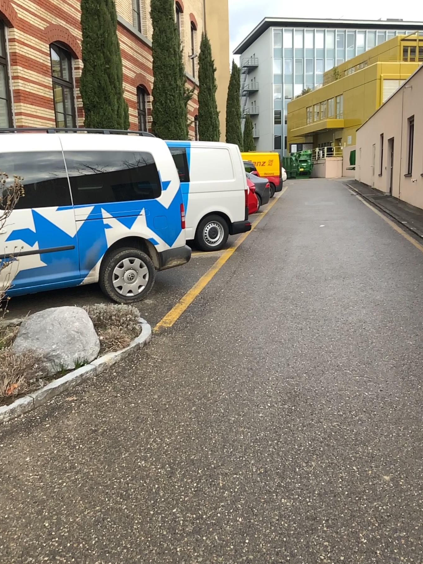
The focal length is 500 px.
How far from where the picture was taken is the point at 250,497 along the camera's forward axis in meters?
2.37

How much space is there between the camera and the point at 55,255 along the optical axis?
498 centimetres

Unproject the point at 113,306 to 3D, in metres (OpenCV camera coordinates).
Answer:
(-0.92, 0.23, 4.71)

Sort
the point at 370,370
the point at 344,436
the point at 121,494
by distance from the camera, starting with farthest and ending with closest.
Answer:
the point at 370,370, the point at 344,436, the point at 121,494

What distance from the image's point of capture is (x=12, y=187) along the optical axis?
142 inches

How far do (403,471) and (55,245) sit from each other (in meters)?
3.67

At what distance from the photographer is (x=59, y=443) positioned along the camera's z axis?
283cm

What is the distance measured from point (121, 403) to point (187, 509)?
1.13 m

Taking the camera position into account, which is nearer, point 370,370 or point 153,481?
point 153,481

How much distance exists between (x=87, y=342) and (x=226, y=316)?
1.63m

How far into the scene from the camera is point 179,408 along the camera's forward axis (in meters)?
3.22

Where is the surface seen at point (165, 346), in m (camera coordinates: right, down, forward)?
(-0.39, 0.55, 4.25)

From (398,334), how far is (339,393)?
135cm

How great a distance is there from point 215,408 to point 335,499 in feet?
3.47

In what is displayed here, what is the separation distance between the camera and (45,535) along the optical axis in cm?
214

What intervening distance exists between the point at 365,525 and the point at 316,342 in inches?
86.1

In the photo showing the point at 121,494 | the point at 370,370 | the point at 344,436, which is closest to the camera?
the point at 121,494

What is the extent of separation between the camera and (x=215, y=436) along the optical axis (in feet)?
9.50

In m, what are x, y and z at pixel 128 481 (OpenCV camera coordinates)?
(-0.41, 0.99, 2.49)

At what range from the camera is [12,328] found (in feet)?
12.3

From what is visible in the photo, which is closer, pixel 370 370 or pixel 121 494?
pixel 121 494

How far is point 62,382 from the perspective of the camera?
351 centimetres

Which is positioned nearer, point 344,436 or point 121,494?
point 121,494
